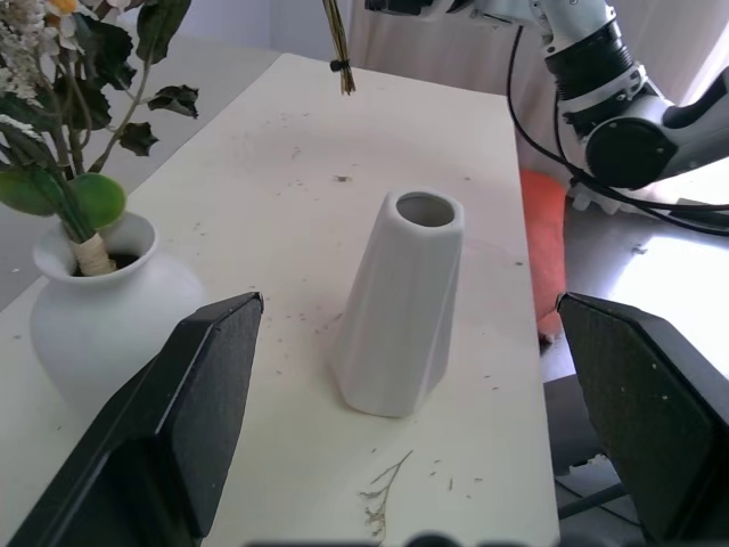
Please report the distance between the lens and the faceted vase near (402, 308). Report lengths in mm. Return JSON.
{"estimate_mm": 230}
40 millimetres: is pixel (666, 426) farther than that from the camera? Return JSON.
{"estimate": true}
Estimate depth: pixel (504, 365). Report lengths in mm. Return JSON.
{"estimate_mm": 327}
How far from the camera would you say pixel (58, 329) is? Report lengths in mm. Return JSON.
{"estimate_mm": 175}
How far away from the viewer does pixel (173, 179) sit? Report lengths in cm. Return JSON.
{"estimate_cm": 45.4}
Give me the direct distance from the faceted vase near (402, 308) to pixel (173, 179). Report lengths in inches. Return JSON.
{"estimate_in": 13.0}
